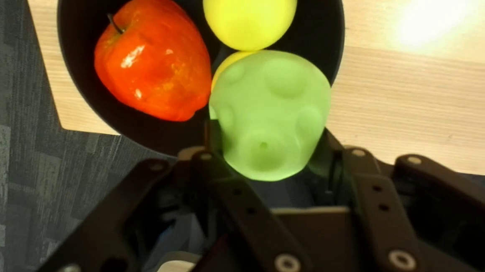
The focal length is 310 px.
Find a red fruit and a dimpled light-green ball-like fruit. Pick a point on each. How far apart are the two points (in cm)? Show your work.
Red fruit: at (153, 58), depth: about 18.1 cm
Dimpled light-green ball-like fruit: at (270, 98), depth: about 13.7 cm
Difference in the image plane: about 6.8 cm
Depth difference = 18.1 - 13.7 = 4.4 cm
Total distance = sqrt(difference in the image plane^2 + depth difference^2) = sqrt(6.8^2 + 4.4^2) = 8.1 cm
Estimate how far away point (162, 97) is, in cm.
19.4
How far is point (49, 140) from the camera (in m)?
1.277
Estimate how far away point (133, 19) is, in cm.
18.3
